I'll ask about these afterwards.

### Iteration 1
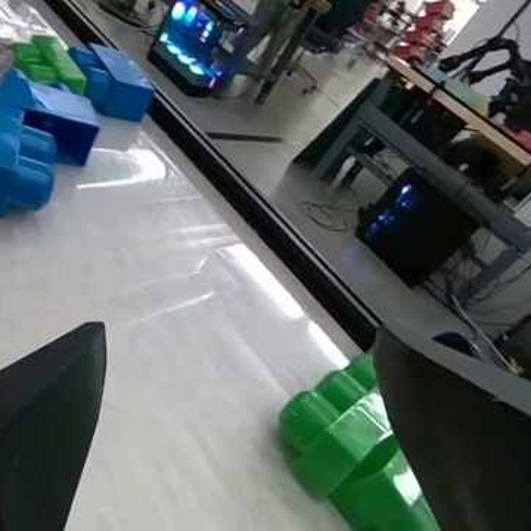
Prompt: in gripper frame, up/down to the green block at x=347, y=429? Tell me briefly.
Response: Looks like 90 millimeters down.


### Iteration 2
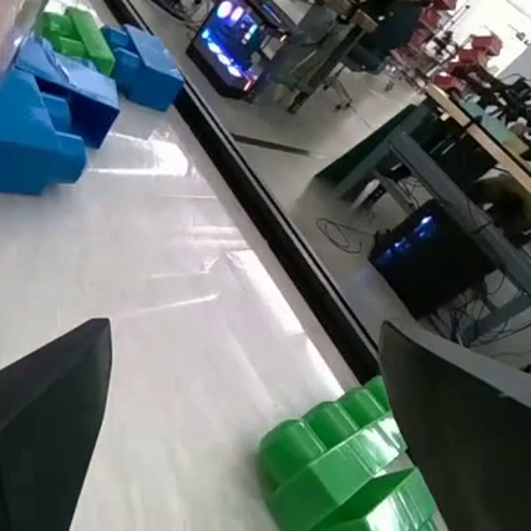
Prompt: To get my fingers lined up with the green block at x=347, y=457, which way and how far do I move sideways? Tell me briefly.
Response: 55 millimeters to the right.


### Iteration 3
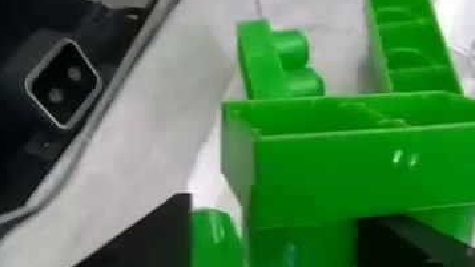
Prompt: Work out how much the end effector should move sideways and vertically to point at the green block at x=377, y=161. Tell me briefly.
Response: 18 millimeters to the right and 24 millimeters up, roughly.


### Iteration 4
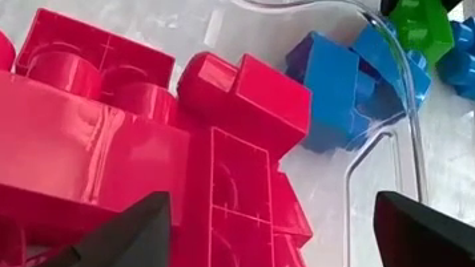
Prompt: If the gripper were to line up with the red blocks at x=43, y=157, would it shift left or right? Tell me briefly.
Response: left


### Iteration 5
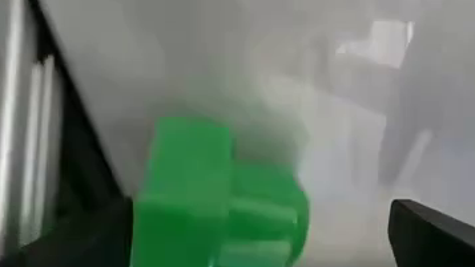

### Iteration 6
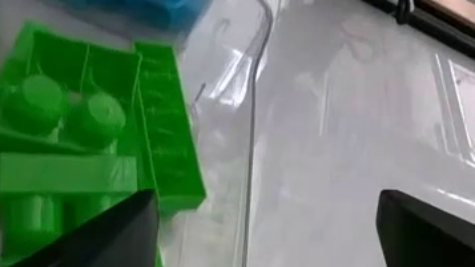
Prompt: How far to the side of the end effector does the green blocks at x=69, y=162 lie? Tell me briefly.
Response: Something like 86 millimeters to the left.

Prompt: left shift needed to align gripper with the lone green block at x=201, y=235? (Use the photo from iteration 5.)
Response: Yes

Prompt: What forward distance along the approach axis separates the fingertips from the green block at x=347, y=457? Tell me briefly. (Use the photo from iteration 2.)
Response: I'd say 70 millimeters.

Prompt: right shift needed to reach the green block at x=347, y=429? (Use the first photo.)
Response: Yes

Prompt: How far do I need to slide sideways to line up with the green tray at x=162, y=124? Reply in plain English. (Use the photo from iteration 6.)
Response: 52 millimeters to the left to line up with the green tray at x=162, y=124.

